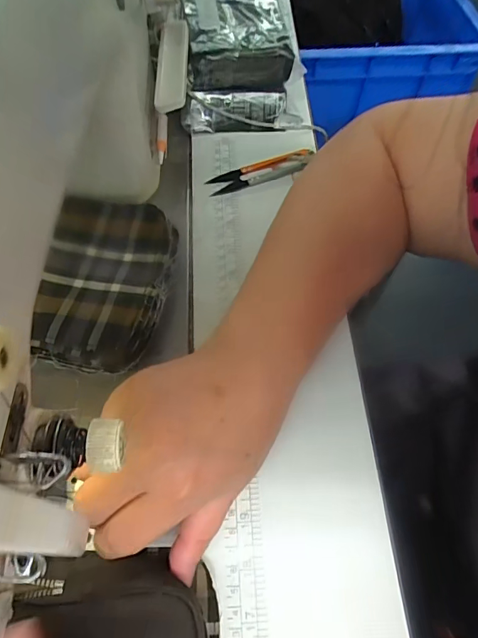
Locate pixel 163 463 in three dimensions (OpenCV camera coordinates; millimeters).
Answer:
(-36, 69, 215)

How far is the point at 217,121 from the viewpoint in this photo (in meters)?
0.411

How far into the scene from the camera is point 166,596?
0.229 metres

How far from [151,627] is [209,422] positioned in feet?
0.342

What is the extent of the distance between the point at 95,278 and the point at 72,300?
0.074 feet

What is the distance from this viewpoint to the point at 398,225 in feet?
1.044

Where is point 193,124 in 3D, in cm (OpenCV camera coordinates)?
(-4.1, -17.6, 40.4)

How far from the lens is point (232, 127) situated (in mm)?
415

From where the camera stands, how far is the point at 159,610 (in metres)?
0.226

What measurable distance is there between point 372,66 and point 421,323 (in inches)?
14.43

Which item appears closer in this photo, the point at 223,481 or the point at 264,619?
the point at 223,481

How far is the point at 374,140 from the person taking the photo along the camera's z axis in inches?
12.81

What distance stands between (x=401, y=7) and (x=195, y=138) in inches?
21.78

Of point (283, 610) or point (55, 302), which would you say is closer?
point (283, 610)

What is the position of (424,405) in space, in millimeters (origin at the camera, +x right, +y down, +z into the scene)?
(183, 86, 441)

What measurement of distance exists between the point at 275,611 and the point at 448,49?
2.320 feet

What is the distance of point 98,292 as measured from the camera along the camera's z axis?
1.016 feet

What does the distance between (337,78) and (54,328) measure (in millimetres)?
529

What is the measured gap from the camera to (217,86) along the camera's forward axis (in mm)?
396

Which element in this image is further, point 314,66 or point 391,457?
point 314,66

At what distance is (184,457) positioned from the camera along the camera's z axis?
21.7 centimetres

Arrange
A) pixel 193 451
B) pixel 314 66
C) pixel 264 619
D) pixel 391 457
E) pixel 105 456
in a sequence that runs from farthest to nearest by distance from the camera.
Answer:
pixel 314 66
pixel 391 457
pixel 264 619
pixel 193 451
pixel 105 456

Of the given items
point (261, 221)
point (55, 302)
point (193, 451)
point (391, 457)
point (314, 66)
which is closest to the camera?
point (193, 451)
